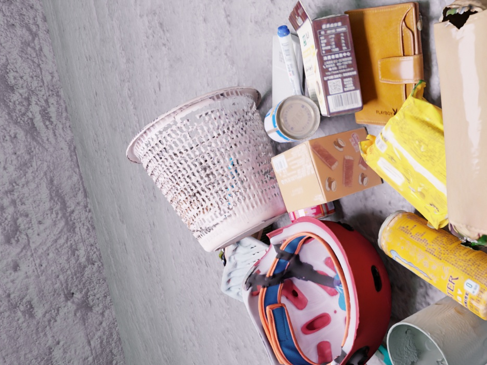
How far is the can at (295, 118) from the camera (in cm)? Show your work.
Edges: (264, 118), (320, 118)
Physical size across the line of sight: about 7.2 cm
Size in the image = 320 - 264 = 56 px
Focal length: about 470 px
Distance from the camera = focal length * physical size / size in the image = 470 * 7.2 / 56 = 60.4 cm
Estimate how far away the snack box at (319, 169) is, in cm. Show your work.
Edges: (271, 163), (367, 135)
Physical size across the line of sight: about 12.9 cm
Size in the image = sqrt((367 - 271)^2 + (163 - 135)^2) = 100 px
Distance from the camera = focal length * physical size / size in the image = 470 * 12.9 / 100 = 60.6 cm
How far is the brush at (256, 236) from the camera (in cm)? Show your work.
Edges: (221, 259), (267, 224)
Physical size across the line of sight: about 10.6 cm
Size in the image = sqrt((267 - 221)^2 + (259 - 224)^2) = 58 px
Distance from the camera = focal length * physical size / size in the image = 470 * 10.6 / 58 = 85.9 cm
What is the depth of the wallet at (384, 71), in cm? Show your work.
Edges: (372, 7), (383, 125)
Physical size across the line of sight: about 13.0 cm
Size in the image = sqrt((383 - 372)^2 + (125 - 7)^2) = 119 px
Distance from the camera = focal length * physical size / size in the image = 470 * 13.0 / 119 = 51.3 cm
